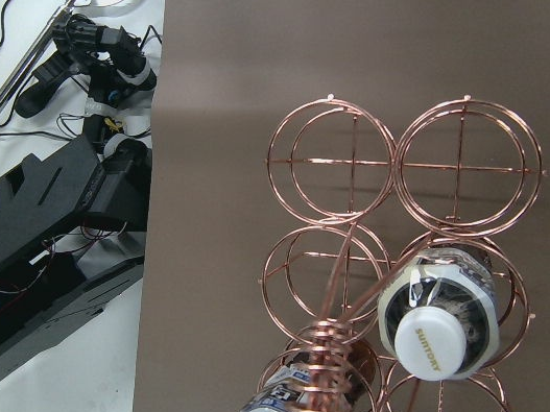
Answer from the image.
camera distance: the spot at pixel (1, 161) less than the spot at pixel (181, 352)?

no

Work out how far the spot at pixel (108, 201) is from the camera's viewpoint. Roughly is fine.

The camera is 52 centimetres from the spot at pixel (108, 201).

Estimate the camera's range to the spot at pixel (504, 158). Roughly is fine.

Estimated at 43 centimetres.

distance camera the spot at pixel (240, 21)
Roughly is fine.

Approximately 50 centimetres.

I'd like the distance from the camera to the spot at pixel (95, 338). Roughly is fine.

Maybe 67 centimetres.

depth of the spot at pixel (21, 124)
Roughly is fine.

Estimated at 71 centimetres.

